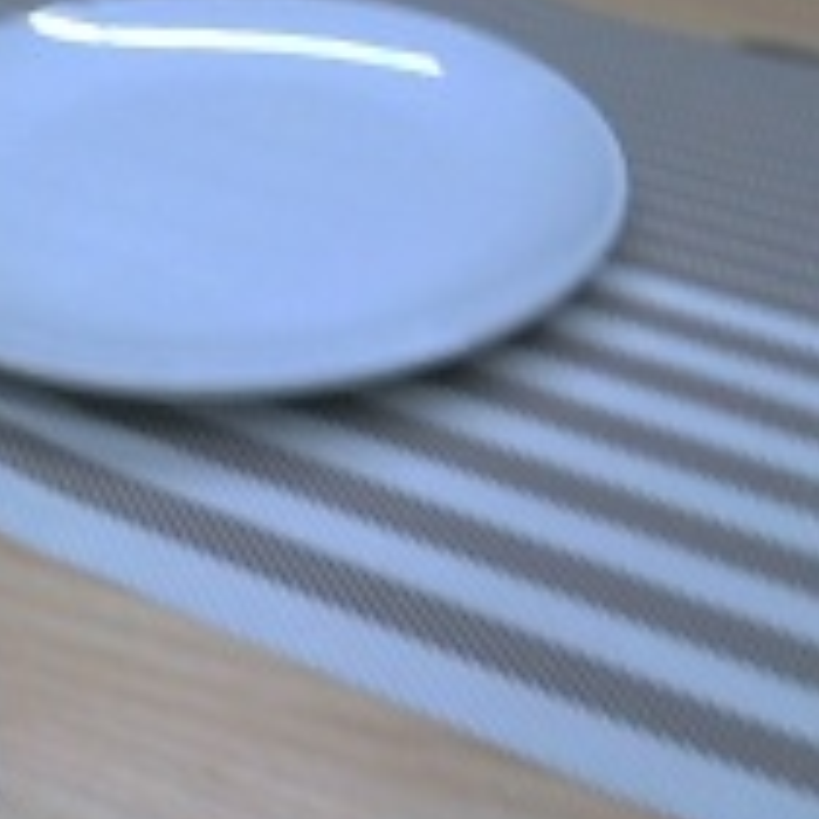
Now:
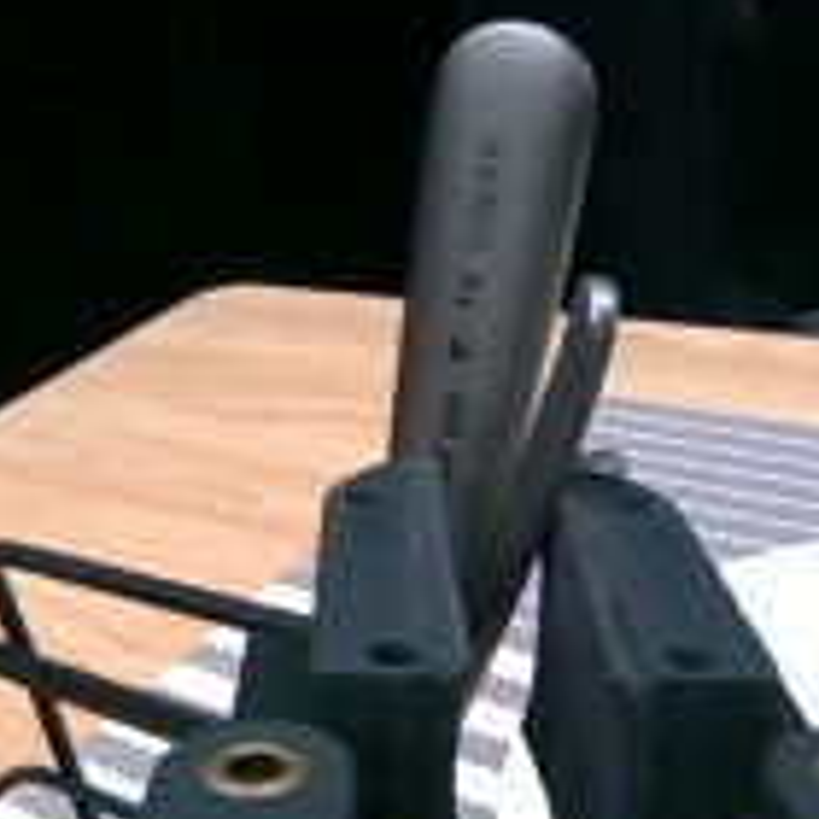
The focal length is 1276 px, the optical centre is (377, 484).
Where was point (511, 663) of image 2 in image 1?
out of view
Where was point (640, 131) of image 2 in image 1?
out of view
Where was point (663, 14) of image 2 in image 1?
out of view
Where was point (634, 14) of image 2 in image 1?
out of view
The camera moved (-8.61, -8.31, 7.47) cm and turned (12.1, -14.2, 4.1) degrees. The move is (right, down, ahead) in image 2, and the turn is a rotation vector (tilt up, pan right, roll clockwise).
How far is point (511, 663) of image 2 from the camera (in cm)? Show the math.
In image 1: out of view, so can't triangulate
Depth: about 35.7 cm
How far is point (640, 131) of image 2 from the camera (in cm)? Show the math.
In image 1: out of view, so can't triangulate
Depth: about 151.3 cm
